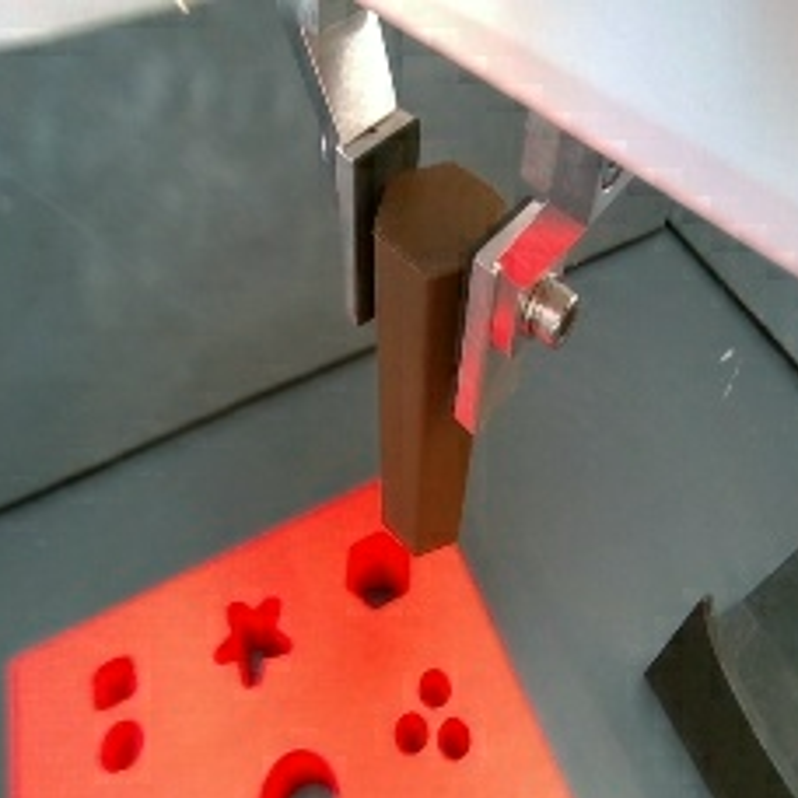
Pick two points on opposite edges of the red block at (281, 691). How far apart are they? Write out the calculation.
Real span ≈ 24.9 cm
Opposite edges: (12, 691), (519, 691)
Apparent span = 519 - 12 = 507 px
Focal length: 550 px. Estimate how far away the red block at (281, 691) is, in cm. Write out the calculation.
Depth = focal length × real span / apparent span = 550 × 24.9 / 507 = 27.0 cm
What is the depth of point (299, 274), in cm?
41.1
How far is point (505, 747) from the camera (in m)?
0.255
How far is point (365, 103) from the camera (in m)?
0.128
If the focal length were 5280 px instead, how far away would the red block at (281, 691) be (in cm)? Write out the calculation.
Depth = focal length × real span / apparent span = 5280 × 24.9 / 507 = 259.3 cm
